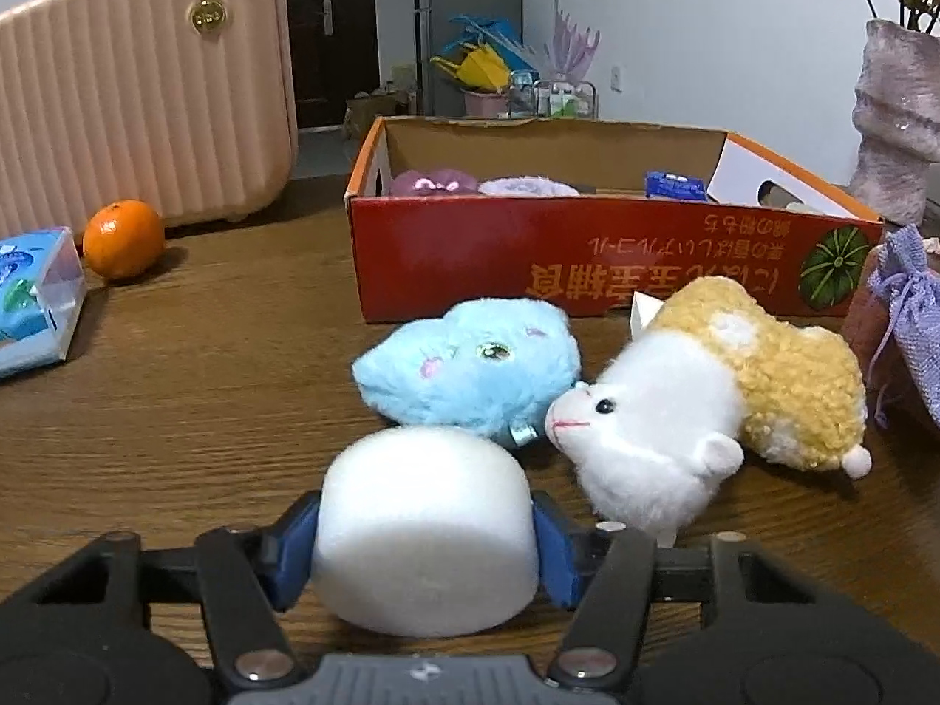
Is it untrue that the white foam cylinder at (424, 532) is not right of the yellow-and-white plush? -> No
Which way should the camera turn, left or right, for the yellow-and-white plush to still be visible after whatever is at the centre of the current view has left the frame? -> Right
